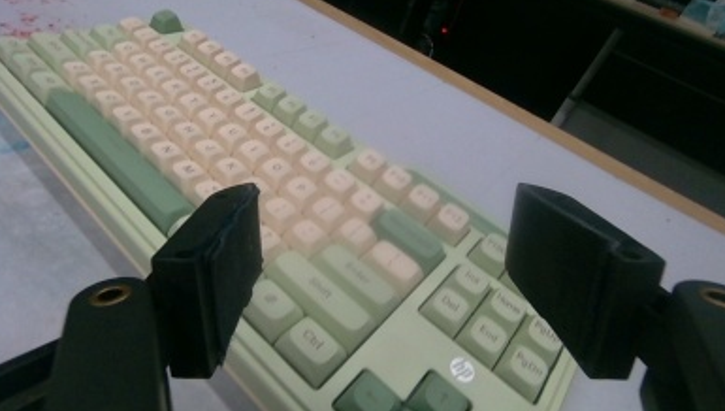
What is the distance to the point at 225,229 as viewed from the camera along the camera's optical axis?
3.01 inches

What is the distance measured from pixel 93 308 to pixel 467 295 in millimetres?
155

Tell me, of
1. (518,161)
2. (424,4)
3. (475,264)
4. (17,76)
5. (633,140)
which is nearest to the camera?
(475,264)

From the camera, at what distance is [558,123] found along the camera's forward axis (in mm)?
1567

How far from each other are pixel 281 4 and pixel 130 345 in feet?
1.755

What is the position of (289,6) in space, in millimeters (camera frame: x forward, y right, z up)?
(513, -93, 253)

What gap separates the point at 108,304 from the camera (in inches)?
2.49

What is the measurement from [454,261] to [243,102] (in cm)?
16.0

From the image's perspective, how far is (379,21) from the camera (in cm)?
159.4

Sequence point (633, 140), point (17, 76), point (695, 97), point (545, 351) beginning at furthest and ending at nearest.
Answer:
point (633, 140), point (695, 97), point (17, 76), point (545, 351)

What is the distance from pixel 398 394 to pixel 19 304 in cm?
15.4

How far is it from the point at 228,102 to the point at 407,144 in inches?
5.91

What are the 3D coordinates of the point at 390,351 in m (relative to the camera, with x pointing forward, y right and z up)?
(0.165, 0.011, -0.058)

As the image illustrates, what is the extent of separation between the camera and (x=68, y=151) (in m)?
0.200

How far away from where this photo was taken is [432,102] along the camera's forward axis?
41.0cm

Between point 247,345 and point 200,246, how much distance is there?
96 millimetres

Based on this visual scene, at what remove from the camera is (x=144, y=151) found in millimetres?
209

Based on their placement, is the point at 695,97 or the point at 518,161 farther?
the point at 695,97

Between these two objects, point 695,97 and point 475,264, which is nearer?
point 475,264

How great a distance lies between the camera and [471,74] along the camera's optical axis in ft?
6.057

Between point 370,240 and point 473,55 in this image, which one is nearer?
point 370,240

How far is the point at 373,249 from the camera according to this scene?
0.193 m

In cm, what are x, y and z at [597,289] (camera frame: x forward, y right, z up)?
(7.3, 4.2, -1.5)
